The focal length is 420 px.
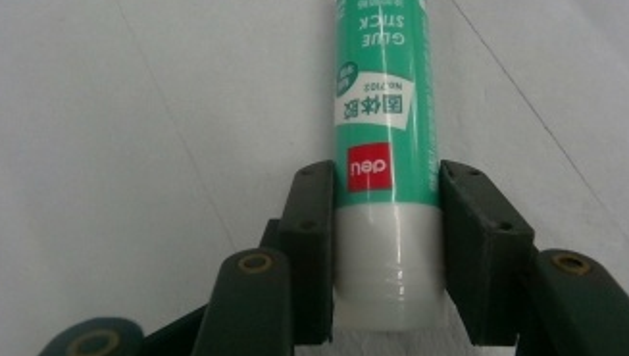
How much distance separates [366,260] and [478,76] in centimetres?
7.4

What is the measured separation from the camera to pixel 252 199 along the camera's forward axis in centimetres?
11.6

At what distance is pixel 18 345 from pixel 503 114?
0.469 ft

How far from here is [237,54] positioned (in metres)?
0.127

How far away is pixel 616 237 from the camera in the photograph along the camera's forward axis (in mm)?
105

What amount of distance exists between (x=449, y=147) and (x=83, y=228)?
10.3 centimetres

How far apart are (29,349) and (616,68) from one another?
0.179m

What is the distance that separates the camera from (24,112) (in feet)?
0.422

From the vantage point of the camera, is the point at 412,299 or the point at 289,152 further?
the point at 289,152

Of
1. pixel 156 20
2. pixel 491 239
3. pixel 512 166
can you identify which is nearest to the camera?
pixel 491 239

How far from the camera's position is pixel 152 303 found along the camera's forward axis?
0.368ft

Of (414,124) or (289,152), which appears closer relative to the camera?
(414,124)

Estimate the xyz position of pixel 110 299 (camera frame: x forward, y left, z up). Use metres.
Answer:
(0.114, 0.053, -0.032)

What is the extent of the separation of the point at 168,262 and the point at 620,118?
13.3 cm

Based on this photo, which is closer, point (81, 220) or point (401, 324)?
point (401, 324)

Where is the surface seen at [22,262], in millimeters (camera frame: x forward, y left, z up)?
(118, 77, -22)

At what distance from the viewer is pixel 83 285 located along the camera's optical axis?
0.378ft

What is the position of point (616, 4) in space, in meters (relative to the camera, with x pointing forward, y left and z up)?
(0.121, -0.094, 0.054)

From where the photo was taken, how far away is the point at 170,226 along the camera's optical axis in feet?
0.383

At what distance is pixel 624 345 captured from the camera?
0.155 ft

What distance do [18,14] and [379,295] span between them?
5.56 inches

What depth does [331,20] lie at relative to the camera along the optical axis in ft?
0.419

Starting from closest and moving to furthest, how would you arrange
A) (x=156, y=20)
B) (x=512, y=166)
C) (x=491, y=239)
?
(x=491, y=239)
(x=512, y=166)
(x=156, y=20)
